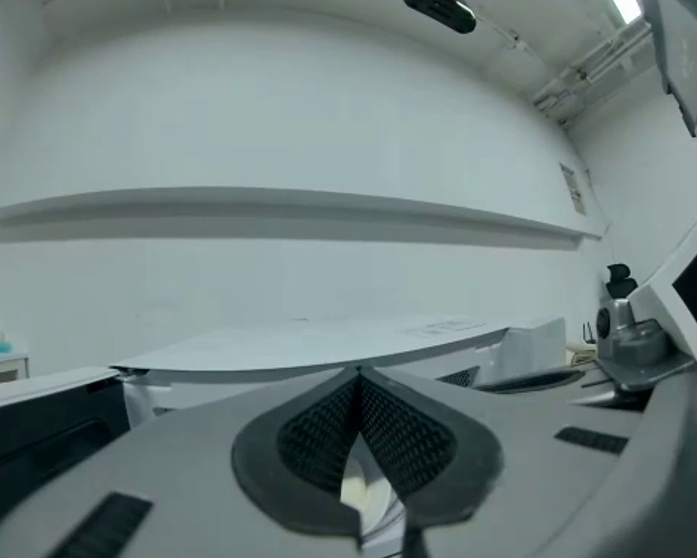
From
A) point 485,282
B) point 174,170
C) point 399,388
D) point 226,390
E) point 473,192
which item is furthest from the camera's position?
point 485,282

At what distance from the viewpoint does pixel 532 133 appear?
56.48 inches

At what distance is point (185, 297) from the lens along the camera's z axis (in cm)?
76.2

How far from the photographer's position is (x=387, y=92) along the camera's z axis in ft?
3.229

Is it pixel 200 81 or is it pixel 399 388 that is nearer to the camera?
pixel 399 388

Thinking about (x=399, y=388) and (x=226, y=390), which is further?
(x=226, y=390)

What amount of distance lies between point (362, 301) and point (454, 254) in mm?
581

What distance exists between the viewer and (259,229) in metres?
0.870

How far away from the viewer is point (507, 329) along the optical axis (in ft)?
0.646

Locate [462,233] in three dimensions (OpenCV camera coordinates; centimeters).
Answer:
(64.9, -25.0, 115.8)

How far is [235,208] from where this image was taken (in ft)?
2.780

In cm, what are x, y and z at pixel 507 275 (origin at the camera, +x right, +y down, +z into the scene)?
(100.0, -1.0, 122.7)

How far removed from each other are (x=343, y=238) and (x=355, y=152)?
0.383 meters

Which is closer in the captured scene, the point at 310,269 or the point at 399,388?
the point at 399,388

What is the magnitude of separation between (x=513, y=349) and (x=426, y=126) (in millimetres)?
1259

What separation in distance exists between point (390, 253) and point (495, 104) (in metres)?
1.691

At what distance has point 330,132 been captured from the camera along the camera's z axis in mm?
855

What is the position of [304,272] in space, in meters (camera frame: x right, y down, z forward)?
(-0.179, -0.026, 0.907)

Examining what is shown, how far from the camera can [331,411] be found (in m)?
0.084

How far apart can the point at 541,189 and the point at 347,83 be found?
1.573 meters

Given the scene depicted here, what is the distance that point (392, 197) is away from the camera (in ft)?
2.940

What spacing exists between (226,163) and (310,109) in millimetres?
456

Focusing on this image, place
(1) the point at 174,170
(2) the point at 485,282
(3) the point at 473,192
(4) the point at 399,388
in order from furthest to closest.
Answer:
(2) the point at 485,282
(3) the point at 473,192
(1) the point at 174,170
(4) the point at 399,388
